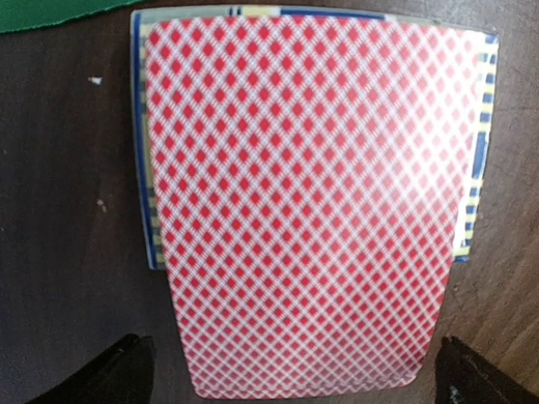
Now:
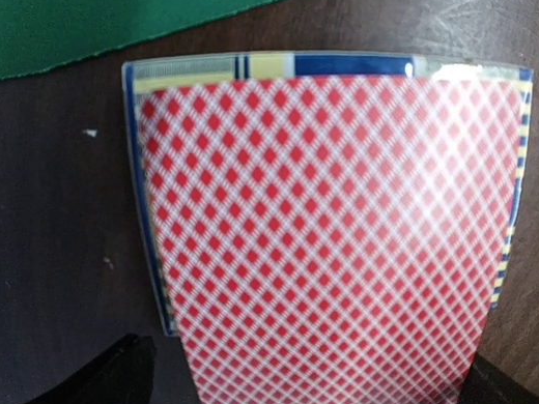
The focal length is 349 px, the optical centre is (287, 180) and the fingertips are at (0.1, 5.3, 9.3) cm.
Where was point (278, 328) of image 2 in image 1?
[255, 269]
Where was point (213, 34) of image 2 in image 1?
out of view
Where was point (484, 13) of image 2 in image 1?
out of view
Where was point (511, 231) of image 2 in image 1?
[479, 184]
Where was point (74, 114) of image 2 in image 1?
[81, 63]
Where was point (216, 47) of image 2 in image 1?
[214, 2]
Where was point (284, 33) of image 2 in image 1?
out of view
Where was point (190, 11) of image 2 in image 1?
out of view
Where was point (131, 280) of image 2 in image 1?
[121, 222]
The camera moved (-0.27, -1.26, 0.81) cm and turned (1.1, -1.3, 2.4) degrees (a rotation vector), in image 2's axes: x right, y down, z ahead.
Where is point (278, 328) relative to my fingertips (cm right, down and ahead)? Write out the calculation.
Same point in image 1: (255, 269)
Lens distortion: too large to triangulate
Depth ≈ 6.0 cm
Right of the camera ≈ -0.2 cm
Down from the camera ≈ 2.7 cm
Offset = (right, down, depth) - fingertips = (-0.2, 2.7, 6.0) - (0.1, 5.3, 9.3) = (-0.3, -2.6, -3.3) cm
Would the fingertips close on that exact spot? no
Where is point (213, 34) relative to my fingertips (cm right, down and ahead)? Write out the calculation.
Same point in image 1: out of view, so can't triangulate
Depth ≈ 7.8 cm
Right of the camera ≈ -1.8 cm
Down from the camera ≈ -3.5 cm
Offset = (right, down, depth) - fingertips = (-1.8, -3.5, 7.8) - (0.1, 5.3, 9.3) = (-1.9, -8.8, -1.5) cm
Would the fingertips close on that exact spot? no
